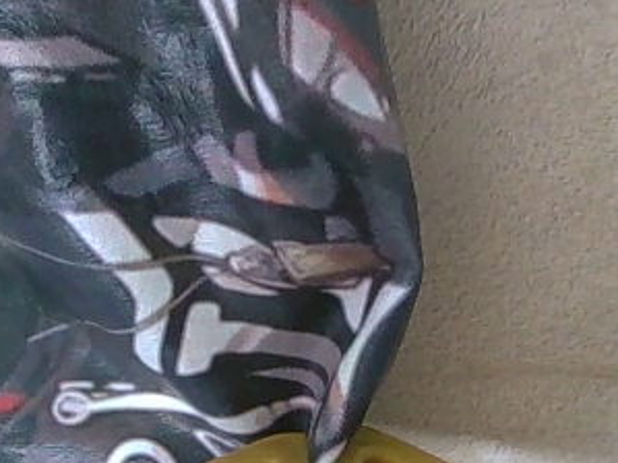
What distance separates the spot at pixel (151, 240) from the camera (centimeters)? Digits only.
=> 8.9
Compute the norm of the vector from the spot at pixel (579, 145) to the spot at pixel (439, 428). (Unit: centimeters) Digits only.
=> 4.0
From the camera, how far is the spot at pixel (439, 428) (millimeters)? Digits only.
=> 102
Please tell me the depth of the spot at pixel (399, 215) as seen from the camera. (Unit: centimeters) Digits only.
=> 8.5
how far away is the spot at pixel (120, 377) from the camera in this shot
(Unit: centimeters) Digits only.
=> 9.9
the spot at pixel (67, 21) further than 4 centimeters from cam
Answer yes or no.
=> Yes.
